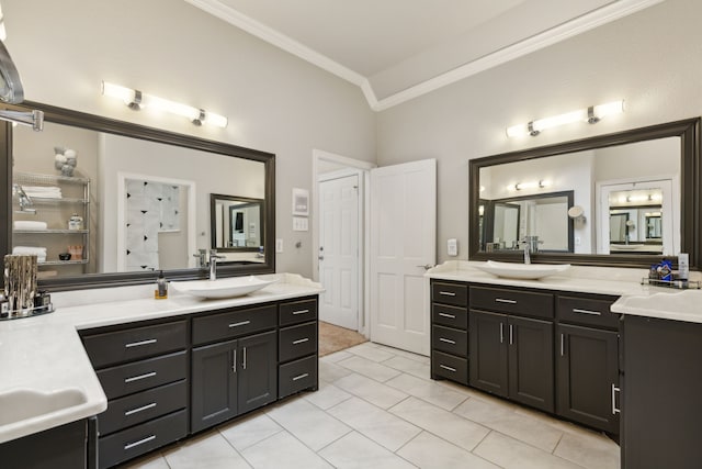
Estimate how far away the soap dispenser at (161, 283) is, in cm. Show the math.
Edge pixels: (161, 270), (161, 299)
True span ~ 19.7 cm
Span in pixels = 299 - 270 = 29 px
Focal length ~ 330 px
Depth = focal length * true span / span in pixels = 330 * 19.7 / 29 = 224.2 cm
